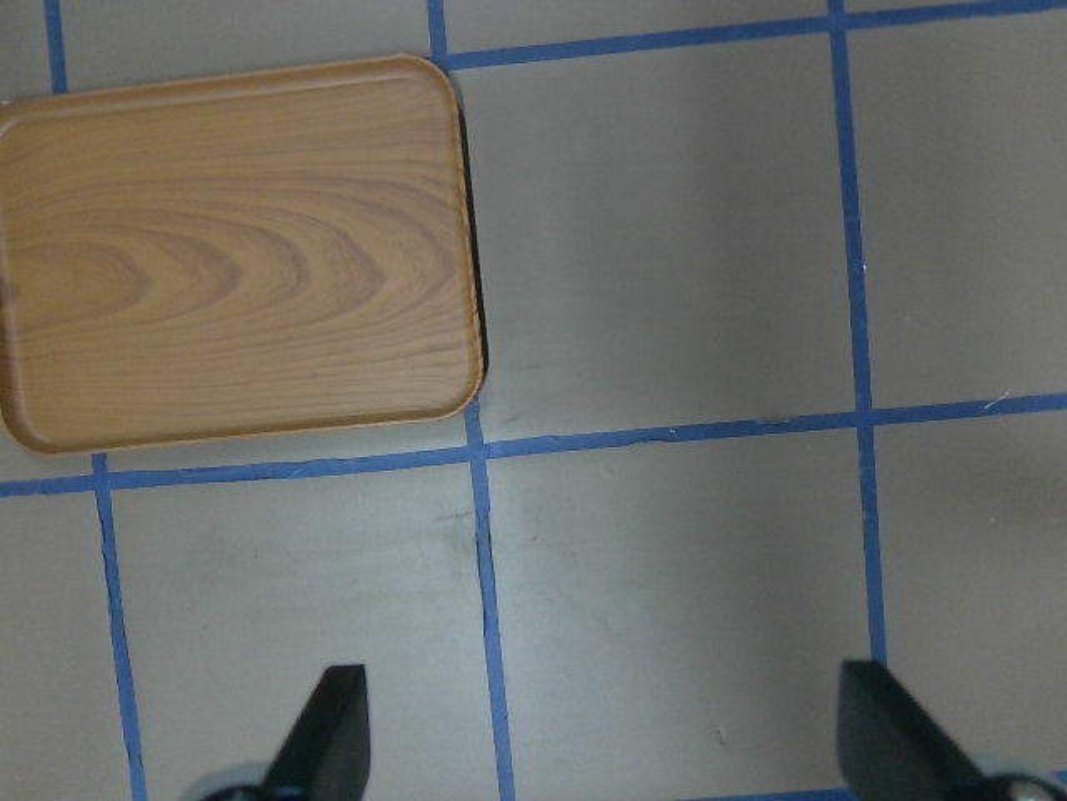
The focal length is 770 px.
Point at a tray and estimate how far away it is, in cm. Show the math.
Pixel: (235, 254)
Endpoints: (213, 78), (246, 434)
Size in pixels = sqrt((246 - 213)**2 + (434 - 78)**2) = 358 px
Real size ~ 22.2 cm
Depth = focal length * real size / size in pixels = 770 * 22.2 / 358 = 47.7 cm
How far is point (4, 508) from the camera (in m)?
0.501
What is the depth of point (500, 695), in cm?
49.7
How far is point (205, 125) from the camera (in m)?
0.481
